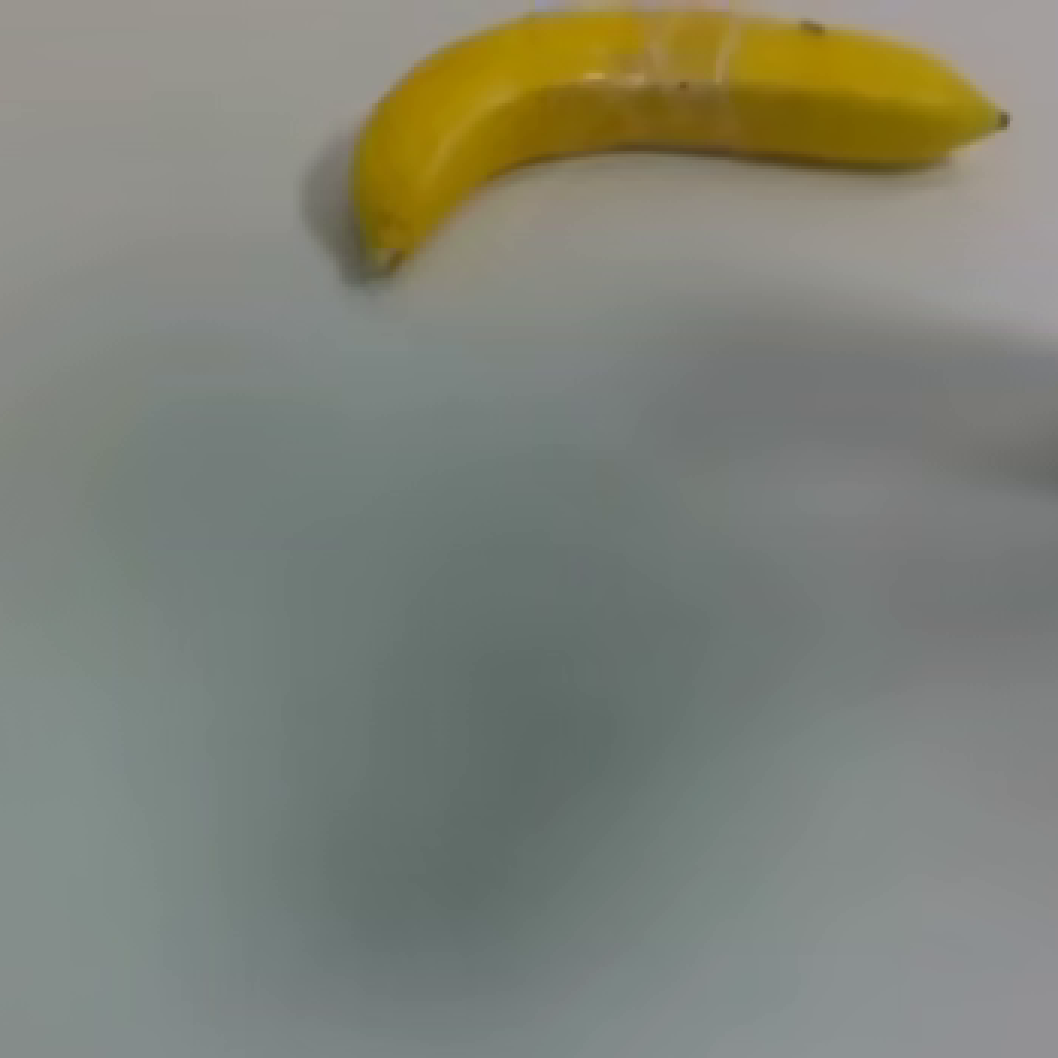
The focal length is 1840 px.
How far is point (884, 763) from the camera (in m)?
0.41
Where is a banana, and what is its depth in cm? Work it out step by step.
Location: (566, 83)
Edges: (355, 163), (922, 52)
Size in the image = √((922 − 355)² + (163 − 52)²) = 578 px
Physical size ≈ 15.7 cm
Distance = focal length × physical size / size in the image = 1840 × 15.7 / 578 = 50.0 cm
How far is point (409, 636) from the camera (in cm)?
42.3
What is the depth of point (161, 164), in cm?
50.4
